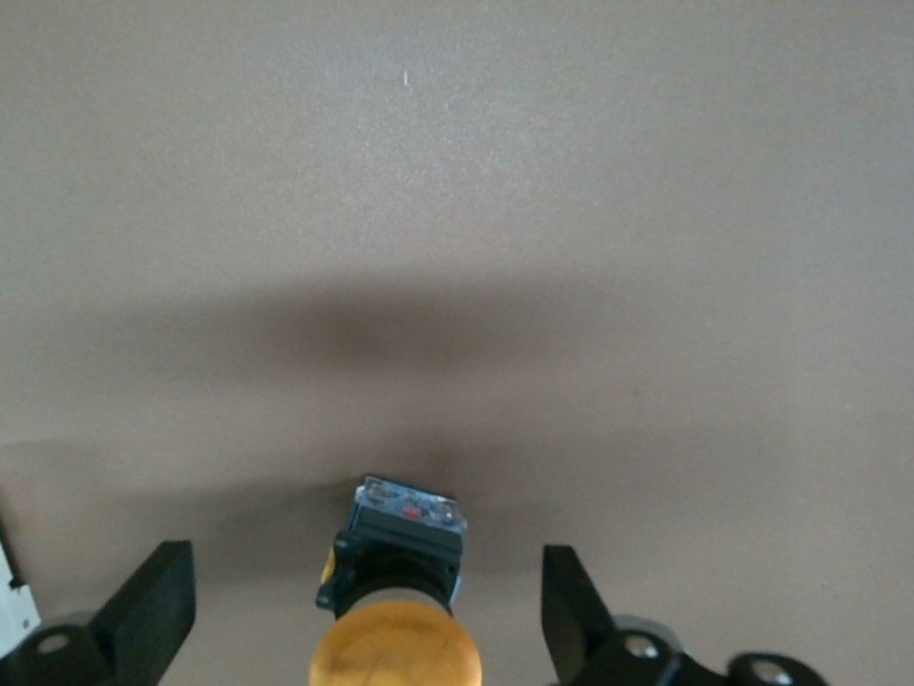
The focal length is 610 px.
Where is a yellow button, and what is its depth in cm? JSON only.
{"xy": [395, 656], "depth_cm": 13.2}
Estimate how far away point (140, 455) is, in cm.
20.4
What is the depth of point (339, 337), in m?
0.199
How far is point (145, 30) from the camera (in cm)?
18.2
